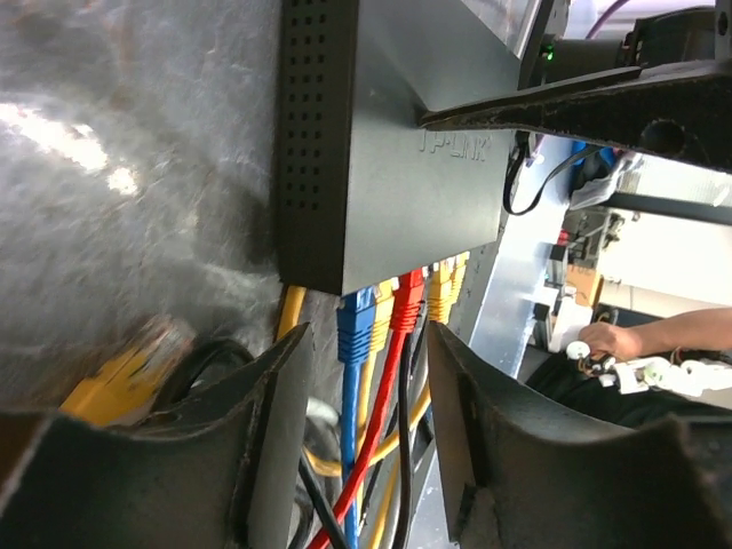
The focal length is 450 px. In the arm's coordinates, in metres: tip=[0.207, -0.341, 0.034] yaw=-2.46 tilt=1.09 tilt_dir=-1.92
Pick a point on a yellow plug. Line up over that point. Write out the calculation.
Yellow plug: at (118, 395)
Spot straight below the gripper: (303, 312)
Offset right in the image ≈ -0.068 m
Offset up in the image ≈ 0.008 m, ignoring height (the point only appears below the landing spot because of the viewpoint)
Image right, in the arm's axes = (cos(yaw), sin(yaw)) = (cos(-2.46), sin(-2.46)) = (-0.777, -0.630)
Image up, in the arm's axes = (-sin(yaw), cos(yaw)) = (0.630, -0.777)
Move = offset right · image right + offset up · image up = -0.068 · (-0.777, -0.630) + 0.008 · (0.630, -0.777) = (0.058, 0.037) m
Target = tip + move = (0.207, -0.341) + (0.058, 0.037) = (0.265, -0.304) m
Distance to move = √(0.058² + 0.037²) = 0.069 m
Lined up before the move (within 0.02 m)? 0.069 ≥ 0.02, so no
